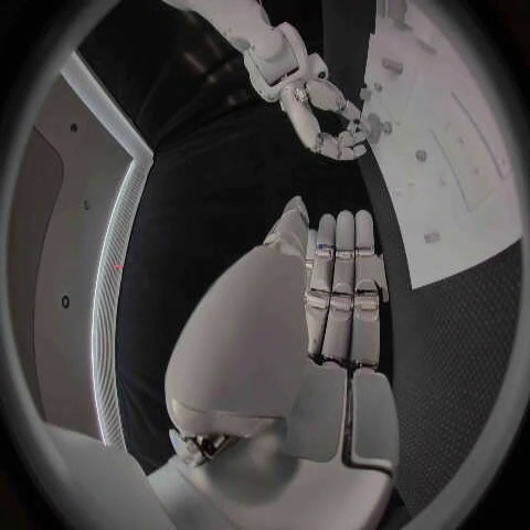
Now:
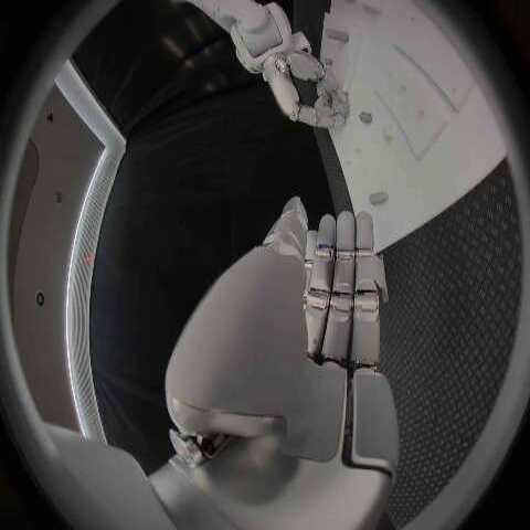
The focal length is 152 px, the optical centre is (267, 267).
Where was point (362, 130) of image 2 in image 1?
[416, 166]
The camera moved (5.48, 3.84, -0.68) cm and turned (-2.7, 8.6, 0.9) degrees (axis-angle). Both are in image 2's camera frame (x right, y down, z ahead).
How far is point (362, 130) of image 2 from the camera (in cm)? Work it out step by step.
Match in image 1: (416, 166)
Lens distortion: too large to triangulate
Depth ≈ 18.7 cm
